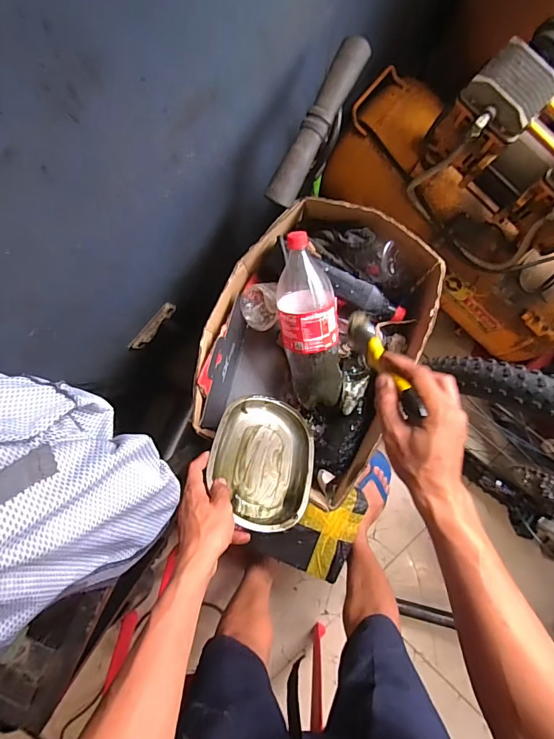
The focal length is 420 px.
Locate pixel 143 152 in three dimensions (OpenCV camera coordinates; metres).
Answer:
(-0.135, -0.219, 0.423)

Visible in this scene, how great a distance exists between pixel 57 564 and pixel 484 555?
37.5 cm

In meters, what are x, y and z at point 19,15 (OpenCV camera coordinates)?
(-0.152, -0.208, 0.246)

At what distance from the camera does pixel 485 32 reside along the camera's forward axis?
2.389ft

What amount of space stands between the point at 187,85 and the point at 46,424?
342mm

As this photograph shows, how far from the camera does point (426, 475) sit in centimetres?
40.0

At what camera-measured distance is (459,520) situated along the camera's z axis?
394 millimetres

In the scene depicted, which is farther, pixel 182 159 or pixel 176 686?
pixel 182 159

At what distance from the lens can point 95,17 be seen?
28.6cm

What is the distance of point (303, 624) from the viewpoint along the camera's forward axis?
114.1 cm

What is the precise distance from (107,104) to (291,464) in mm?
507

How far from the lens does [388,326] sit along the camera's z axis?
754 mm

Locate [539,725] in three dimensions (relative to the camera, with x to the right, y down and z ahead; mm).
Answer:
(203, 275, 324)

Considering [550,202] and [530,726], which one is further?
[550,202]

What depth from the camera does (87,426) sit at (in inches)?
16.36

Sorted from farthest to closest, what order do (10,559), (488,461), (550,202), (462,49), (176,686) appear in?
(488,461) → (462,49) → (550,202) → (176,686) → (10,559)

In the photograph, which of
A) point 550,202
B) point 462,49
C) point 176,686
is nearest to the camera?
point 176,686

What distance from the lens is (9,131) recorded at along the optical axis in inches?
11.54

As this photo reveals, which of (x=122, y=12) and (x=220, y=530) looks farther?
(x=220, y=530)

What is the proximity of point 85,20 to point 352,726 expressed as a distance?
2.512ft

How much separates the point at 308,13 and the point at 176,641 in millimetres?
691

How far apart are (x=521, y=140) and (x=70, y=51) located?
61.5 centimetres

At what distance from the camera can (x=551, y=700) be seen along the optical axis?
326 millimetres
